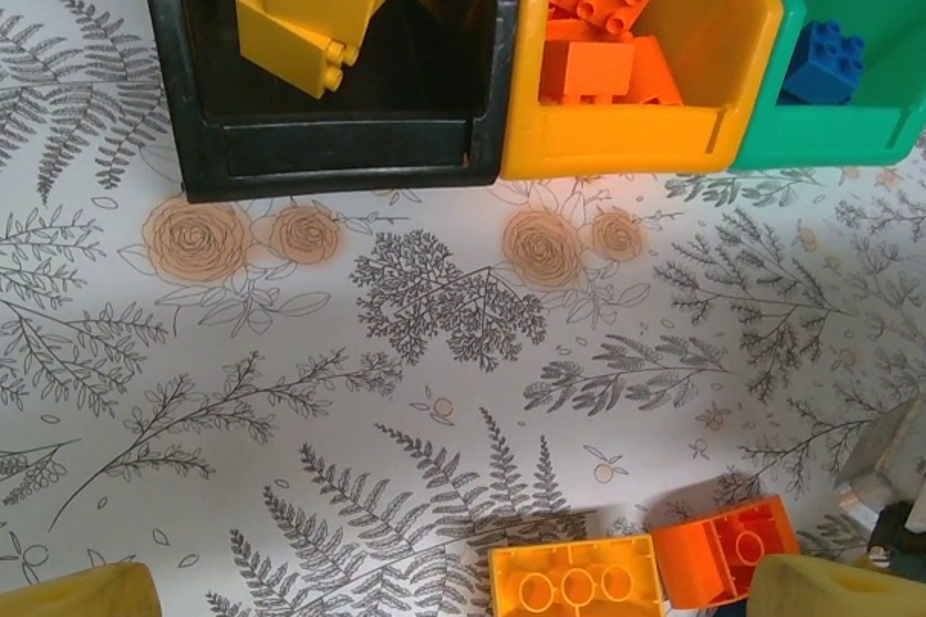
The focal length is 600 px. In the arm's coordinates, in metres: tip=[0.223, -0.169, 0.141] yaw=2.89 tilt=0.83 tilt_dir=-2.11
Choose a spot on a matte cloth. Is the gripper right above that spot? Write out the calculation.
Matte cloth: at (407, 385)
Going straight down, the gripper lands at: (345, 580)
Error right in the picture ≈ 0.021 m
Error up in the picture ≈ 0.074 m
Picture right, in the arm's axes = (cos(yaw), sin(yaw)) = (cos(2.89), sin(2.89)) = (-0.969, 0.249)
Picture up, in the arm's axes = (-sin(yaw), cos(yaw)) = (-0.249, -0.969)
Move = error right · picture right + error up · picture up = 0.021 · (-0.969, 0.249) + 0.074 · (-0.249, -0.969) = (-0.039, -0.066) m
Goal = tip + move = (0.223, -0.169) + (-0.039, -0.066) = (0.184, -0.235) m
Length of the move = √((-0.039)² + (-0.066)²) = 0.077 m
Lined up (within 0.02 m)? 0.077 ≥ 0.02, so no
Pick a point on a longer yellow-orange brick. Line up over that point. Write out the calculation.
Longer yellow-orange brick: at (574, 587)
Going straight down, the gripper lands at: (345, 580)
Error right in the picture ≈ 0.081 m
Error up in the picture ≈ -0.003 m
Picture right, in the arm's axes = (cos(yaw), sin(yaw)) = (cos(2.89), sin(2.89)) = (-0.969, 0.249)
Picture up, in the arm's axes = (-sin(yaw), cos(yaw)) = (-0.249, -0.969)
Move = error right · picture right + error up · picture up = 0.081 · (-0.969, 0.249) + (-0.003) · (-0.249, -0.969) = (-0.078, 0.023) m
Goal = tip + move = (0.223, -0.169) + (-0.078, 0.023) = (0.145, -0.146) m
Length of the move = √((-0.078)² + 0.023²) = 0.081 m
Lined up before the move (within 0.02 m)? 0.081 ≥ 0.02, so no
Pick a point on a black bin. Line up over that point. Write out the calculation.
Black bin: at (345, 155)
Going straight down, the gripper lands at: (345, 580)
Error right in the picture ≈ -0.012 m
Error up in the picture ≈ 0.148 m
Picture right, in the arm's axes = (cos(yaw), sin(yaw)) = (cos(2.89), sin(2.89)) = (-0.969, 0.249)
Picture up, in the arm's axes = (-sin(yaw), cos(yaw)) = (-0.249, -0.969)
Move = error right · picture right + error up · picture up = -0.012 · (-0.969, 0.249) + 0.148 · (-0.249, -0.969) = (-0.025, -0.146) m
Goal = tip + move = (0.223, -0.169) + (-0.025, -0.146) = (0.198, -0.315) m
Length of the move = √((-0.025)² + (-0.146)²) = 0.148 m
Lined up before the move (within 0.02 m)? 0.148 ≥ 0.02, so no
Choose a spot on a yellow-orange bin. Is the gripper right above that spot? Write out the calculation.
Yellow-orange bin: at (620, 140)
Going straight down, the gripper lands at: (345, 580)
Error right in the picture ≈ 0.103 m
Error up in the picture ≈ 0.175 m
Picture right, in the arm's axes = (cos(yaw), sin(yaw)) = (cos(2.89), sin(2.89)) = (-0.969, 0.249)
Picture up, in the arm's axes = (-sin(yaw), cos(yaw)) = (-0.249, -0.969)
Move = error right · picture right + error up · picture up = 0.103 · (-0.969, 0.249) + 0.175 · (-0.249, -0.969) = (-0.143, -0.144) m
Goal = tip + move = (0.223, -0.169) + (-0.143, -0.144) = (0.080, -0.313) m
Length of the move = √((-0.143)² + (-0.144)²) = 0.203 m
Lined up (within 0.02 m)? 0.203 ≥ 0.02, so no
